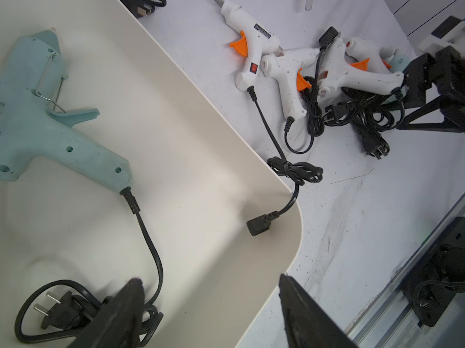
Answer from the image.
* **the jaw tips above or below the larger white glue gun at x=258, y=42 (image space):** below
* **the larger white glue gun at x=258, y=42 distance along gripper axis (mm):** 266
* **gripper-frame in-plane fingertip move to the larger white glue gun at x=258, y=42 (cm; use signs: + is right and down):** +7.6, -11.9
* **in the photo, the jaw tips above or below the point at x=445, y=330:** above
